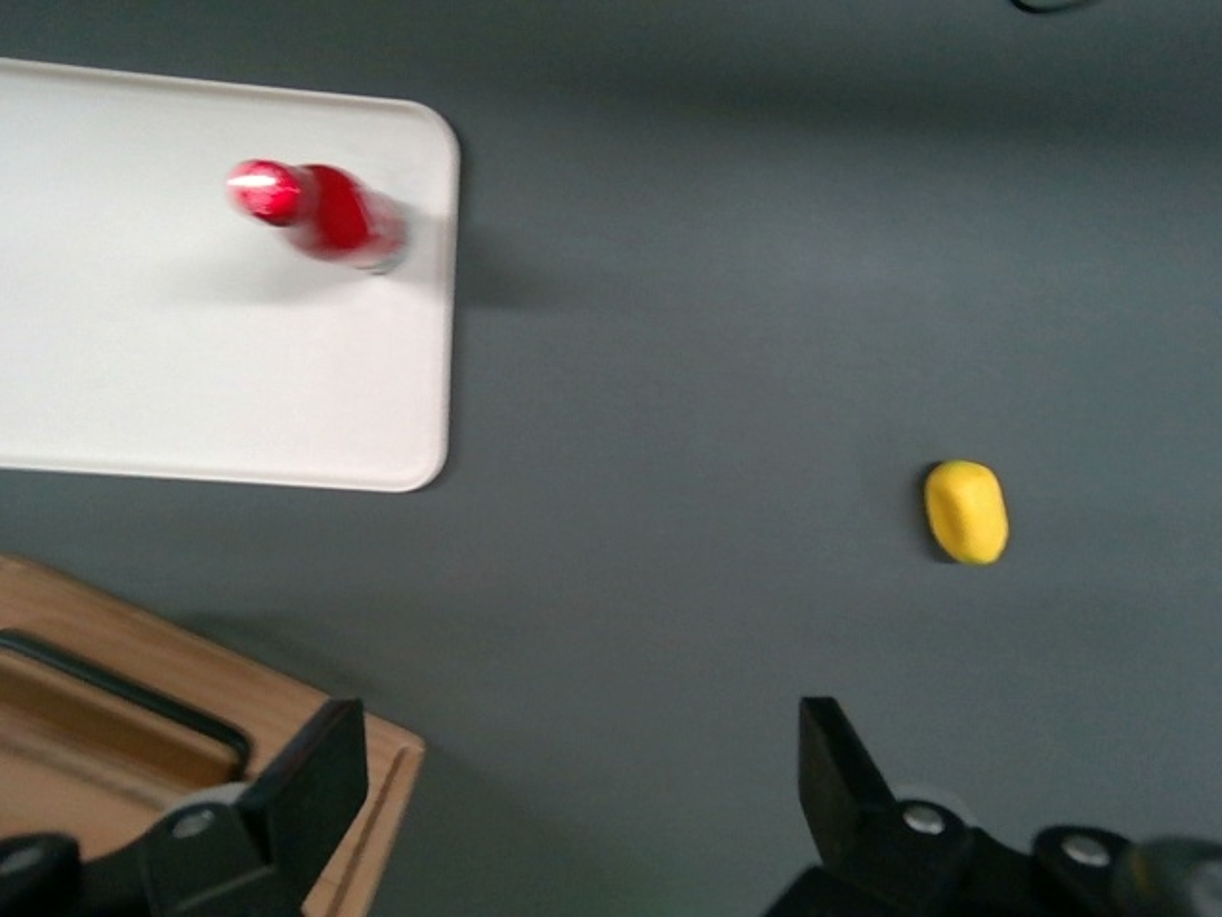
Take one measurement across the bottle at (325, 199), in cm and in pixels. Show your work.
Actual size ~ 4.6 cm
Edges: (298, 247), (341, 172)
Apparent size = sqrt((341 - 298)**2 + (247 - 172)**2) = 86 px
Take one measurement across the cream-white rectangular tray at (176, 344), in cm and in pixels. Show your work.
Actual size ~ 27.0 cm
Edges: (210, 478), (233, 85)
Apparent size = sqrt((233 - 210)**2 + (478 - 85)**2) = 394 px
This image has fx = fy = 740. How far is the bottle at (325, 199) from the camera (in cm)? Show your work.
Distance from the camera = focal length * actual size / apparent size = 740 * 4.6 / 86 = 39.6 cm
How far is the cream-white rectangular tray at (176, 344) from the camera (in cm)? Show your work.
Distance from the camera = focal length * actual size / apparent size = 740 * 27.0 / 394 = 50.7 cm
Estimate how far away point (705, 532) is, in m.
0.57
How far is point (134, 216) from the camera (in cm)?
49.7
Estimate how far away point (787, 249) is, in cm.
53.3
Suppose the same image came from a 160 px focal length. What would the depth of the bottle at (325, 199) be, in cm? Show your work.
Distance from the camera = focal length * actual size / apparent size = 160 * 4.6 / 86 = 8.6 cm
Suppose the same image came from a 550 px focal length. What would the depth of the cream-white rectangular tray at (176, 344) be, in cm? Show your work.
Distance from the camera = focal length * actual size / apparent size = 550 * 27.0 / 394 = 37.7 cm
